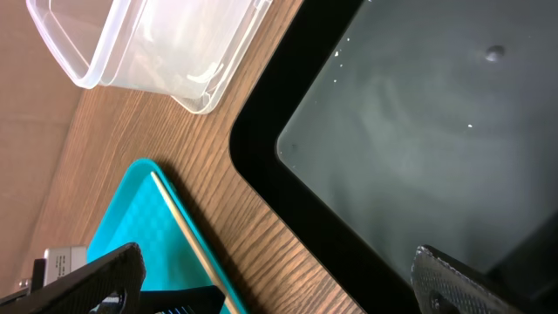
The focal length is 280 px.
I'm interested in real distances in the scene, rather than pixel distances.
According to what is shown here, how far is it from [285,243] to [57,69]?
0.428 metres

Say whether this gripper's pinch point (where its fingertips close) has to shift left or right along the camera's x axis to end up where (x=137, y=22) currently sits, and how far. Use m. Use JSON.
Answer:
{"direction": "left", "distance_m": 0.083}

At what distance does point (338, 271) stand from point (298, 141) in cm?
9.3

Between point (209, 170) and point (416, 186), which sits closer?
point (416, 186)

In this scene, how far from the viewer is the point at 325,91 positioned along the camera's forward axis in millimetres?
197

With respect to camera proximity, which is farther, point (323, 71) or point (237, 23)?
point (237, 23)

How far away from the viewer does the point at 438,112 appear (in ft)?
0.515

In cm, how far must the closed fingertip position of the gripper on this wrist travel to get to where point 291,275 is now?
12.5

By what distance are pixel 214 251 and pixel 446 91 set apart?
0.217m

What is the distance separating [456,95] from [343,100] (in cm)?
6.4

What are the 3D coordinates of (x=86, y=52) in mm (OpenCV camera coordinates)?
(-150, -81, 221)

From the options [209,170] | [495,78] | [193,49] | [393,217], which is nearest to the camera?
[495,78]

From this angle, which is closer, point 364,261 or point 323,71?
point 364,261

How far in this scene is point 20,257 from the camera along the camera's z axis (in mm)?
566

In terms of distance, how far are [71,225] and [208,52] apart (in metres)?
0.389

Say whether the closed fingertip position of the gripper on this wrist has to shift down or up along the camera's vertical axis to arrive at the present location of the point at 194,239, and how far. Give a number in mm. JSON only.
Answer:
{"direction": "down", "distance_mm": 42}

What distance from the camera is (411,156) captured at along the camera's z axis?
16.4 cm

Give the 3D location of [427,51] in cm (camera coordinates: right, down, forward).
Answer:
(8.7, -6.0, 16.2)

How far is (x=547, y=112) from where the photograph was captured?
0.131 m

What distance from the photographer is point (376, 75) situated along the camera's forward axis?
0.584ft

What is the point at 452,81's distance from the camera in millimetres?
154

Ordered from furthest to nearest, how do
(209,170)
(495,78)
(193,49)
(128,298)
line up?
(209,170), (193,49), (495,78), (128,298)

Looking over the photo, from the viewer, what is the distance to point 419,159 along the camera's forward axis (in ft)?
0.530

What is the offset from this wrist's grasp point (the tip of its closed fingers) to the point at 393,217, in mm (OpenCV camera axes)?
(70, 2, 73)

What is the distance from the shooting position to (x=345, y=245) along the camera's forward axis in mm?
172

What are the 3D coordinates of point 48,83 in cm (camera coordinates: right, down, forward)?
(-33.6, -10.7, 41.3)

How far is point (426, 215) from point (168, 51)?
0.200m
